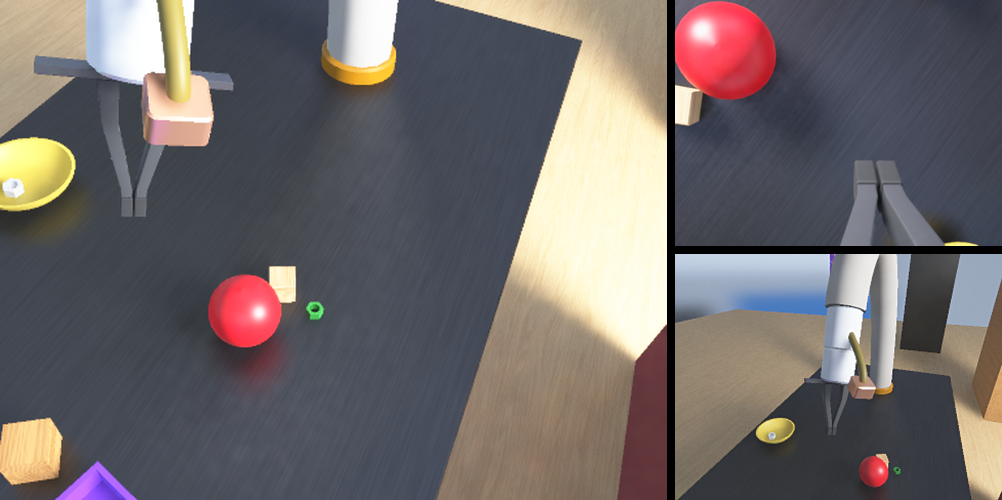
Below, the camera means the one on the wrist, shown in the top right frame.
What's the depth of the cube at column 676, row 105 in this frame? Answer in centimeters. I'd say 16.2 centimeters.
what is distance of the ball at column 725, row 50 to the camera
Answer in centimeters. Close to 13.2 centimeters.
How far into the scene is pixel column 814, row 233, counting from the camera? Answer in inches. Maybe 8.6 inches.
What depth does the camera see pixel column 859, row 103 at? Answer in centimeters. Roughly 21.0 centimeters.
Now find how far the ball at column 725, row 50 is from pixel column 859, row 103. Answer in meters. ~0.111 meters
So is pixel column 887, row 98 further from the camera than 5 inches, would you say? Yes
